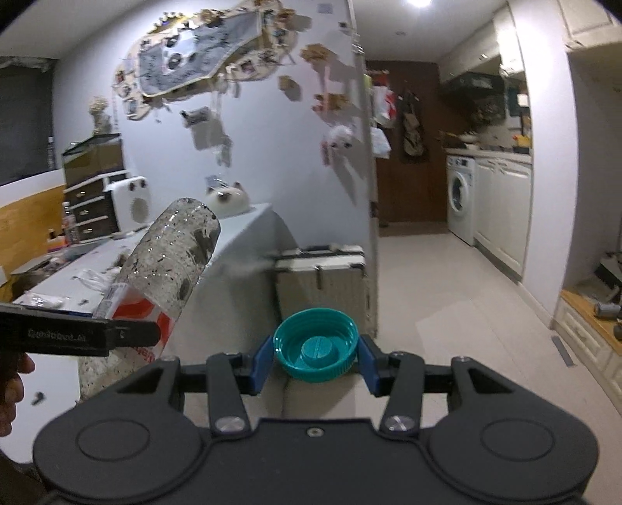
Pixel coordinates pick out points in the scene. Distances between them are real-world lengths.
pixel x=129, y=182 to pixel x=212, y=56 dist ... 652 mm
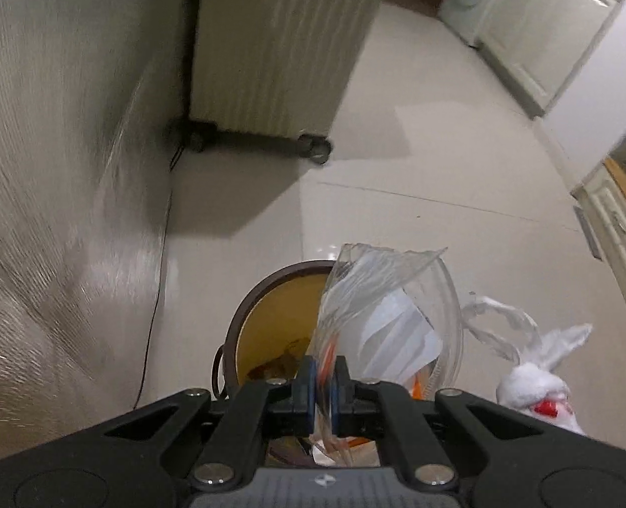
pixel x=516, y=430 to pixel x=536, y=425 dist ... 5 mm
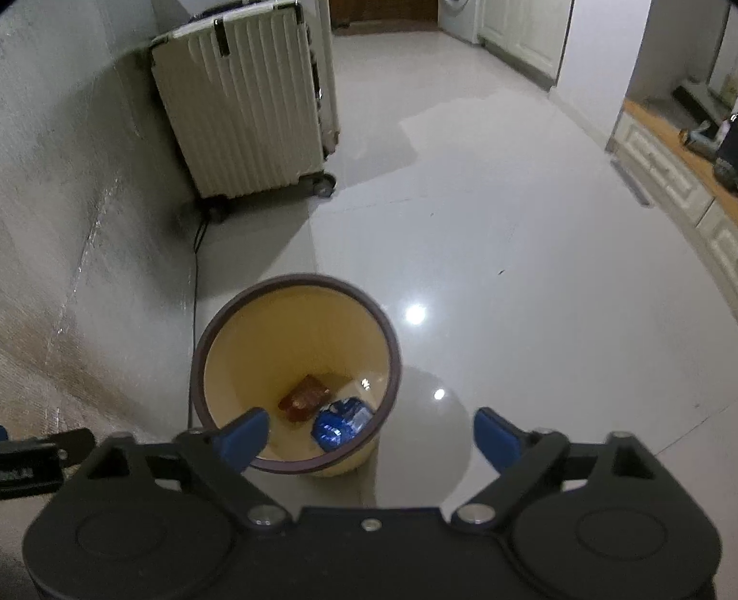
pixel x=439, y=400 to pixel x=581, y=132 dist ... 1332 mm
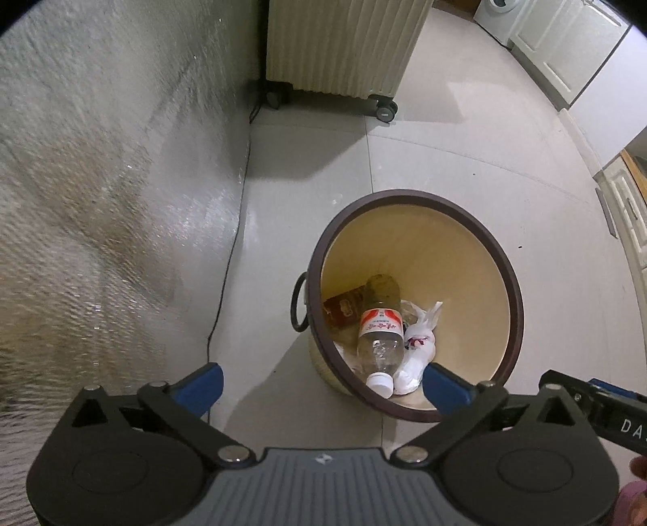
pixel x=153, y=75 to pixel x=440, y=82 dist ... 1152 mm
